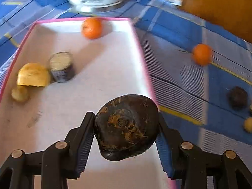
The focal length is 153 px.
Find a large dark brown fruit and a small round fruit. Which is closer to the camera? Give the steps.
Large dark brown fruit: pixel (127, 125), depth ≈ 9.5 cm
Small round fruit: pixel (19, 94), depth ≈ 15.7 cm
Compare the depths: 9.5 < 15.7
Closer: large dark brown fruit
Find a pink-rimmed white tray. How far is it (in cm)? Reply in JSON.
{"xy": [100, 76], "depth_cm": 21.4}
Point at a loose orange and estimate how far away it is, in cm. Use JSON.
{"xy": [202, 54], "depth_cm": 25.0}
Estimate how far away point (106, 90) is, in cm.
20.0
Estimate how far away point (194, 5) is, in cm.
42.3
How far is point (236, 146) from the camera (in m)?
0.166
